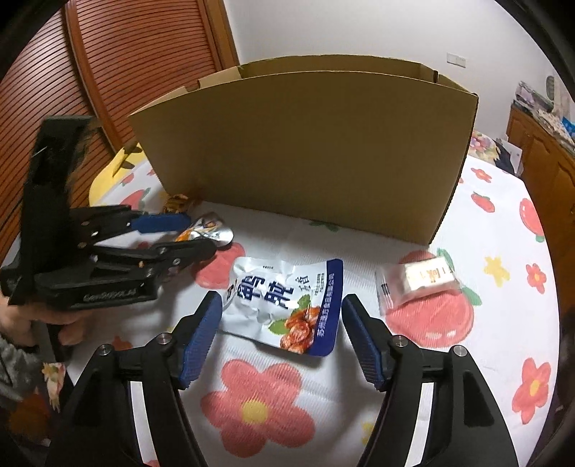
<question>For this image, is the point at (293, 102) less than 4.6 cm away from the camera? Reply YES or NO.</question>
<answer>NO</answer>
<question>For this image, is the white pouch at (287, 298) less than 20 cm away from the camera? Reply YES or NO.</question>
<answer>YES</answer>
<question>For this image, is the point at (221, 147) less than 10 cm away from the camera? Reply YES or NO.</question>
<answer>NO</answer>
